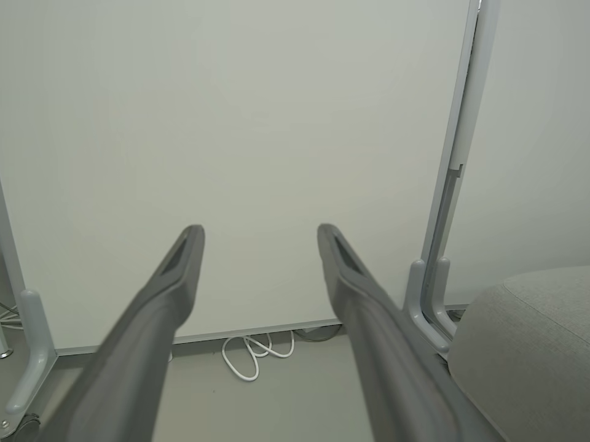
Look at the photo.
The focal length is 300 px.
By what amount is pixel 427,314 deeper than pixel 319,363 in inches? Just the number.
5.1
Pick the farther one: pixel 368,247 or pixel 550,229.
pixel 550,229
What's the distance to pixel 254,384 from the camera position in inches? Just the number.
28.6
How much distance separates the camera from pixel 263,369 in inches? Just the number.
30.4
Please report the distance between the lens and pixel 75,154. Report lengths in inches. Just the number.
21.3
